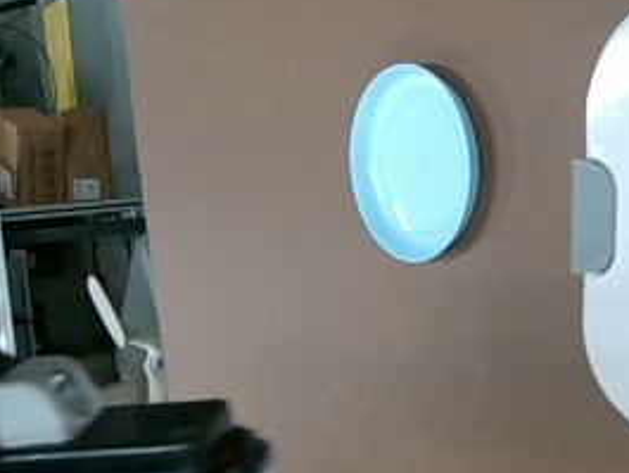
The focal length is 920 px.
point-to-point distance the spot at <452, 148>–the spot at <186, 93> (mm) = 569
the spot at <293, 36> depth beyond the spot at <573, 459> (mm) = 299
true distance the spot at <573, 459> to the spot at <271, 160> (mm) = 529
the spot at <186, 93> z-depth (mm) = 1284
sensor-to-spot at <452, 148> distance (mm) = 809
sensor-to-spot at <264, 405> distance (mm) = 1199
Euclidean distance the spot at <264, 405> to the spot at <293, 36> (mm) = 468
